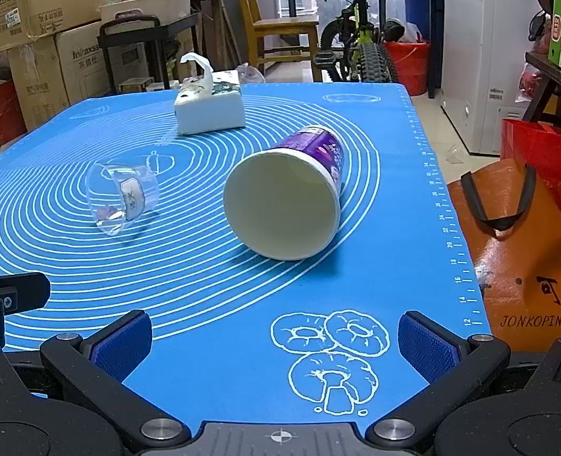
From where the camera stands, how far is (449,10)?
1.511 metres

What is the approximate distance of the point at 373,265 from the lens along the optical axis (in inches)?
10.77

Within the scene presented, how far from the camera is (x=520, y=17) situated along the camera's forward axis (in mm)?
1025

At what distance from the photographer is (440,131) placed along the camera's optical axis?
1592mm

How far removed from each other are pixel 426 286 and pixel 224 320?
0.442 ft

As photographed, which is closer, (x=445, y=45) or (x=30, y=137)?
(x=30, y=137)

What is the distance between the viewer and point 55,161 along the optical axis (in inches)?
19.56

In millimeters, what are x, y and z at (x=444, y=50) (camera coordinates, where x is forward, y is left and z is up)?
(1681, -805, 868)

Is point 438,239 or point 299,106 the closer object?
point 438,239

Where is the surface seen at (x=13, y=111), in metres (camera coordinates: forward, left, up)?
(0.994, 0.836, 0.362)

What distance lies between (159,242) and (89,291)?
7.3 cm

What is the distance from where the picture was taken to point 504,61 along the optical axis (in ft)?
3.735

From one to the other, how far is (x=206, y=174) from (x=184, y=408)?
26.9 cm

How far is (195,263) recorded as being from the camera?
0.290m

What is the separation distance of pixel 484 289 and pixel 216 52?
69.26 inches

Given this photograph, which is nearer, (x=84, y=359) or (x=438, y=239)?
(x=84, y=359)

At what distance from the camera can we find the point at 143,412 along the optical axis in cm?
6.1

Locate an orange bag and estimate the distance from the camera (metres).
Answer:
(525, 259), 0.553 metres
